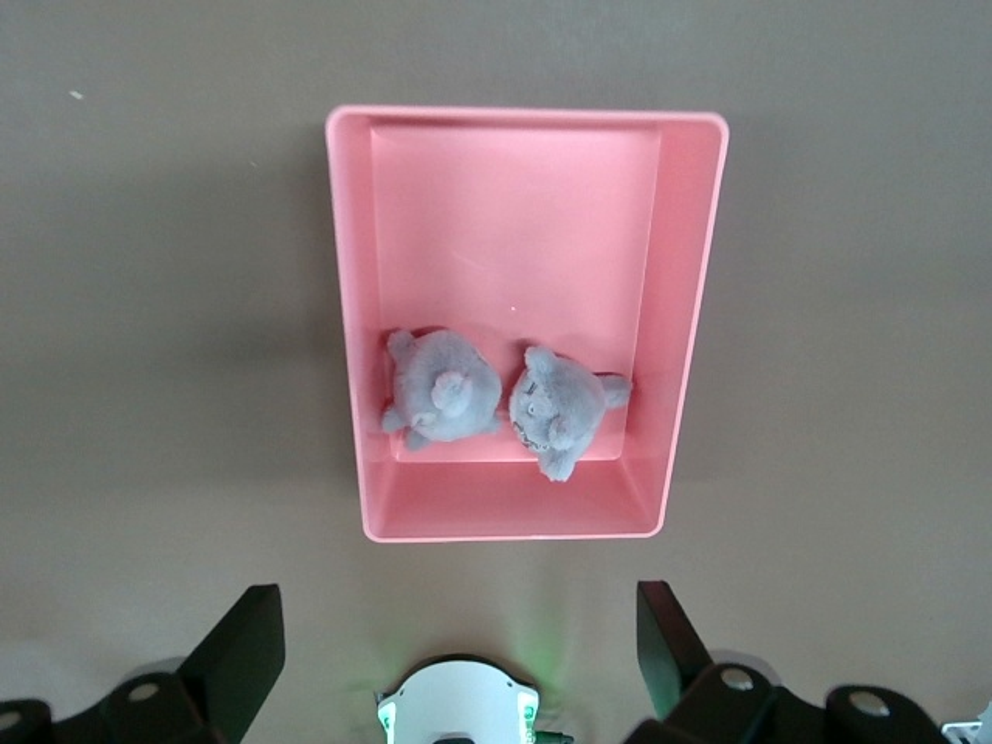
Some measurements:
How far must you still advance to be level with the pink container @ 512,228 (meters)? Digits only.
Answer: 0.330
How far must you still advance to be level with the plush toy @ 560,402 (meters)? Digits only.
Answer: 0.305
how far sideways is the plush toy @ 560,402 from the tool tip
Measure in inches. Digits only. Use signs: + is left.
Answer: -2.4
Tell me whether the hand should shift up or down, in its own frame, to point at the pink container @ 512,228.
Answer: up
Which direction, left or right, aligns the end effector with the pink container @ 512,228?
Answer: right
